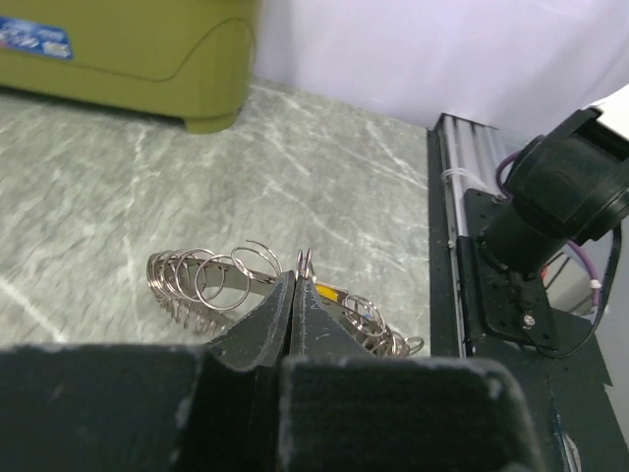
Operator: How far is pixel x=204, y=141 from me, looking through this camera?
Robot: 424 mm
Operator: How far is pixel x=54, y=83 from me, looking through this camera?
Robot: 375 mm
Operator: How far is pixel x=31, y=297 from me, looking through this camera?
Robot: 264 mm
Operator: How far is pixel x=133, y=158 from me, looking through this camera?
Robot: 381 mm
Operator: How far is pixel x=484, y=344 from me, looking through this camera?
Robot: 317 mm
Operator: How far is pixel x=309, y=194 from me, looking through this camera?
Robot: 403 mm
